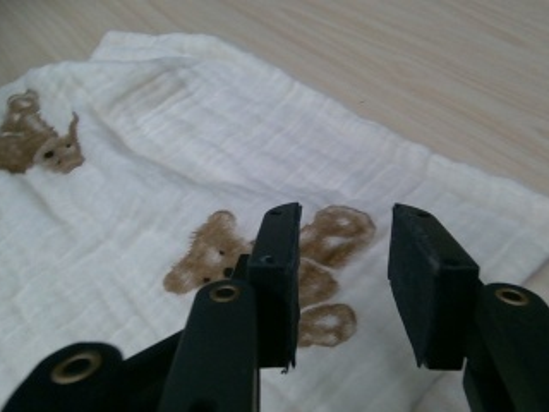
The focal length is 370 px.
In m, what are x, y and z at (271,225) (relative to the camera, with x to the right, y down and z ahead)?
(0.000, 0.005, 0.088)

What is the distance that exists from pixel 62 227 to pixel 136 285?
0.053 m

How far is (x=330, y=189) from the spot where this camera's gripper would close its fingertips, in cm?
6.5

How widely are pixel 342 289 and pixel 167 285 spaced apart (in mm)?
73

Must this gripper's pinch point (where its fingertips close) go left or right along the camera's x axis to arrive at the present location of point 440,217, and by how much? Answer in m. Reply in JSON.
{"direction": "right", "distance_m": 0.053}

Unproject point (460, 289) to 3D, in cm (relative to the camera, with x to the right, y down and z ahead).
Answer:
(3.5, 1.6, 6.8)

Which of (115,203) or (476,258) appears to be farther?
(115,203)

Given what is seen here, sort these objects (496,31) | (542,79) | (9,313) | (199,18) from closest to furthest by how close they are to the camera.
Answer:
1. (9,313)
2. (542,79)
3. (496,31)
4. (199,18)

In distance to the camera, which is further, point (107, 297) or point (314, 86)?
point (314, 86)

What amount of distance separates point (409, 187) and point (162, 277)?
11.7 cm

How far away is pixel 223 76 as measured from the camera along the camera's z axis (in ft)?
0.740

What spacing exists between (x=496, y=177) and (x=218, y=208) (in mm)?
130

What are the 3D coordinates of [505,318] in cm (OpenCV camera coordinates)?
(3.8, 1.9, 5.8)

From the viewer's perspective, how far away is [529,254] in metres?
0.142

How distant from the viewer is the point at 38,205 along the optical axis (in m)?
0.195

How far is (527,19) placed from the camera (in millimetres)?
214

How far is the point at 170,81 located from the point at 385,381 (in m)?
0.198

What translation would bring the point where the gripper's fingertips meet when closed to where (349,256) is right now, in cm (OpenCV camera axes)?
(1.2, 1.5, 4.4)

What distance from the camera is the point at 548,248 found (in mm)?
143

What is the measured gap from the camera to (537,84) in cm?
18.8

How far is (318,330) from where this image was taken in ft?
0.466

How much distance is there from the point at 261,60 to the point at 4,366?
0.636 ft

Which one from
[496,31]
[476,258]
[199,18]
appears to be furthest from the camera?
[199,18]

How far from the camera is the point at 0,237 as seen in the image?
188 millimetres

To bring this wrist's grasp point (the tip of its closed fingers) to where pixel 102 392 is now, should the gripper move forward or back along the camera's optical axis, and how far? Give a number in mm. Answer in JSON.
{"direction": "back", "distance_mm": 57}

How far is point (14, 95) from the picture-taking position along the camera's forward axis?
0.244 meters

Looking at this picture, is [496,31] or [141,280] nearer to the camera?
[141,280]
